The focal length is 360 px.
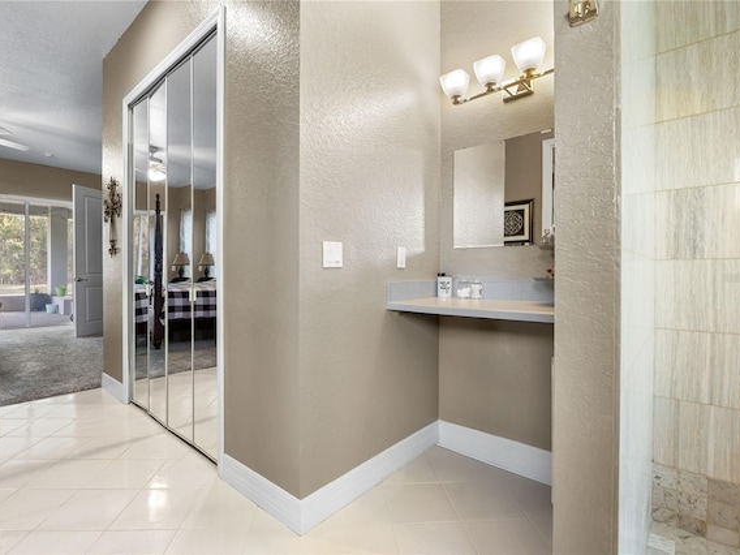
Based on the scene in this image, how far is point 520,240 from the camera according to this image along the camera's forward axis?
2009mm

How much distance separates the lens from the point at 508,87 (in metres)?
1.97

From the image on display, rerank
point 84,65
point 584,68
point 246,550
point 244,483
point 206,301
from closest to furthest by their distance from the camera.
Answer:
point 584,68
point 246,550
point 244,483
point 206,301
point 84,65

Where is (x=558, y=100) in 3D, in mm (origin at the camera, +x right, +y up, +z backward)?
(551, 520, -1101)

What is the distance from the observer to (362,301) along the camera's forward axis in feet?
5.78

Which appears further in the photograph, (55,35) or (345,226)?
(55,35)

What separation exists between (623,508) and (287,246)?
1.38 metres

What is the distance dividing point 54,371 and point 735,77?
216 inches

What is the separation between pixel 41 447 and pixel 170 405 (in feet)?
2.38

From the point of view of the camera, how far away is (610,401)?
1003 millimetres

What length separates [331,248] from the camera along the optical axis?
62.5 inches

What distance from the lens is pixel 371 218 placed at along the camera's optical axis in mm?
1807

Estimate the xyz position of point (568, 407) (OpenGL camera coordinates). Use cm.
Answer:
(57, -37, -107)

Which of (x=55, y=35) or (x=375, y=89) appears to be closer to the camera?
(x=375, y=89)

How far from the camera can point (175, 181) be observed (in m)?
2.30

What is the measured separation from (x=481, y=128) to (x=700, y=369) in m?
1.53

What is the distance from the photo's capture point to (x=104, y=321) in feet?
10.1

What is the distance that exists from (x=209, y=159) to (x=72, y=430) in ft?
6.77

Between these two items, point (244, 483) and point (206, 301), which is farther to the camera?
point (206, 301)

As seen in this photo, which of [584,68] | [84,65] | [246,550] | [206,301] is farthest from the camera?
[84,65]

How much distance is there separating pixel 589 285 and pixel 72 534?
6.90 ft

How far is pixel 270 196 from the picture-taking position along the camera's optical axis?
5.18ft

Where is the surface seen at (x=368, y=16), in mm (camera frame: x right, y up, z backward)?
(-14, 1276, -1776)
